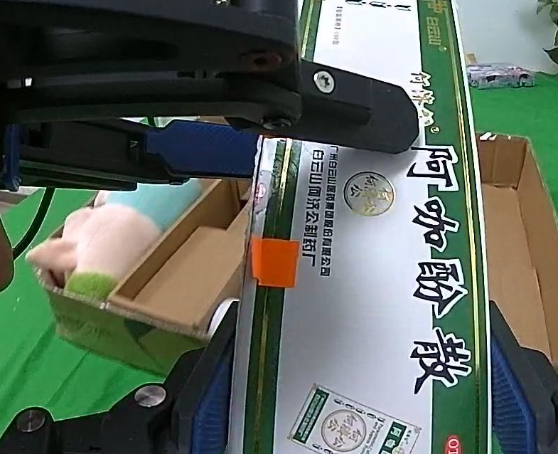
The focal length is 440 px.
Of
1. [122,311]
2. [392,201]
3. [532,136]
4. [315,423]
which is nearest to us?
[315,423]

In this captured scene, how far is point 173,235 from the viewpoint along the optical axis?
394 mm

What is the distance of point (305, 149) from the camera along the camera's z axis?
11.9 cm

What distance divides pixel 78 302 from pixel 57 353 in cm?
8.2

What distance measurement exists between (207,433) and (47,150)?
10.0 centimetres

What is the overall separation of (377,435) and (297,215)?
0.056m

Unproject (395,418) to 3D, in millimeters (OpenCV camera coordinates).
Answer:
(23, 42, 86)

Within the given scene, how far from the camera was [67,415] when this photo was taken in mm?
311

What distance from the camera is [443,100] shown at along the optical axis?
0.120 m

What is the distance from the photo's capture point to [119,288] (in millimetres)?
332

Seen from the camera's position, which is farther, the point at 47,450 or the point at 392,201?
the point at 392,201

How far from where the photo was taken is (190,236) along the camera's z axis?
417 millimetres

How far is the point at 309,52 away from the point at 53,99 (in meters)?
0.087

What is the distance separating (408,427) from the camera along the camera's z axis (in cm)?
8.4

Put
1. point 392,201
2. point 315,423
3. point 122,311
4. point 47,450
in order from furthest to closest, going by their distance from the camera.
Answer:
1. point 122,311
2. point 392,201
3. point 315,423
4. point 47,450

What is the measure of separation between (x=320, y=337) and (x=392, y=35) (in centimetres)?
10.1

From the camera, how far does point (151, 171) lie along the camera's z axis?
0.500 feet

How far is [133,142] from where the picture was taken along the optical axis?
0.484 ft

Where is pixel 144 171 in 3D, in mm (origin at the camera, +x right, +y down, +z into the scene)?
(-48, -19, 151)

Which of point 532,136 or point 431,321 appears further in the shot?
point 532,136

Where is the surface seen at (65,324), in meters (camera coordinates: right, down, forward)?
(-0.203, 0.092, 0.370)

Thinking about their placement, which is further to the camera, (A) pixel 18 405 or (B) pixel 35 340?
(B) pixel 35 340

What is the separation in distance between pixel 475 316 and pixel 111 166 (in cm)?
12.2
